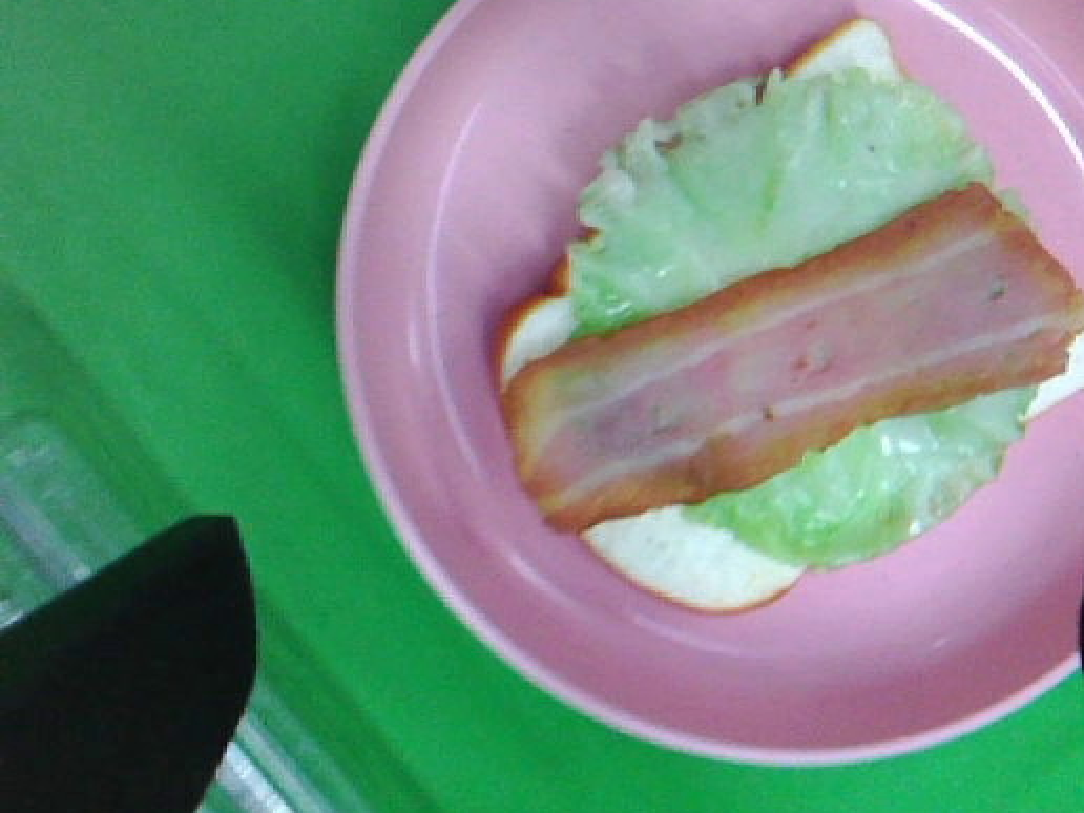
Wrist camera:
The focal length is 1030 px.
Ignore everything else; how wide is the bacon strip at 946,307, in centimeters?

4.2

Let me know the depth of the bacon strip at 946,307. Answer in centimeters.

23.8

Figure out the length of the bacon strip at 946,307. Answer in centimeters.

13.2

